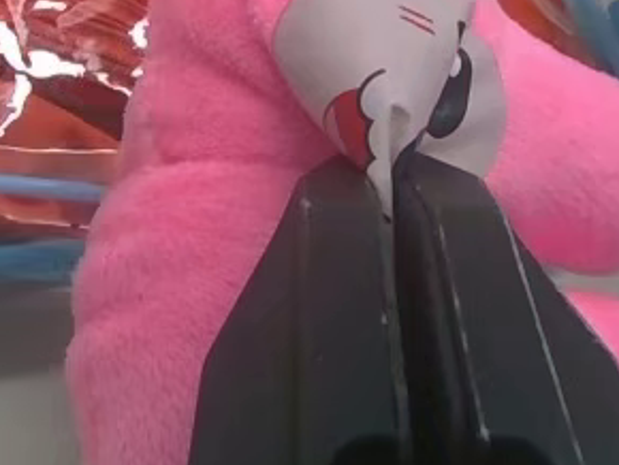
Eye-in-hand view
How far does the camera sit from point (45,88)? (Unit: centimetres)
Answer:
16.2 centimetres
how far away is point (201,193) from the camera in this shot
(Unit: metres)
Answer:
0.101 metres
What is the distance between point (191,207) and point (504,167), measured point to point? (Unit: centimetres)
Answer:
4.0 centimetres
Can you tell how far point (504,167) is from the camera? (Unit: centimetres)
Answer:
10.7 centimetres
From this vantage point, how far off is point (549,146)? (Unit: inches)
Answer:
4.3 inches
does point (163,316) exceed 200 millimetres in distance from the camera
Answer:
No
